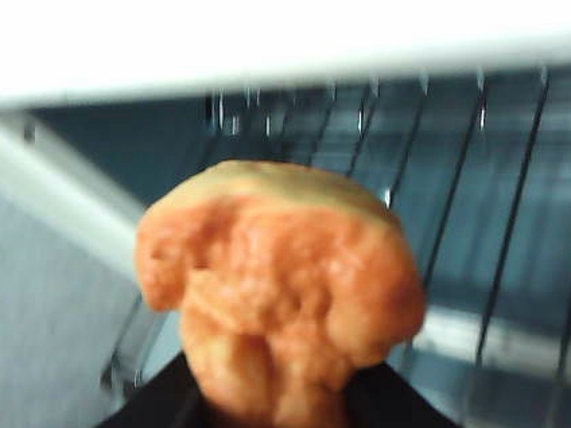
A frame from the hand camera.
The depth of pixel (125, 154) is 28.4 cm.
The camera depth at pixel (140, 253) is 9.2 cm.
In this image, the depth of pixel (7, 174) is roughly 25.8 cm.
Measured from the camera, the closer of pixel (169, 50) and pixel (45, 90) is pixel (169, 50).
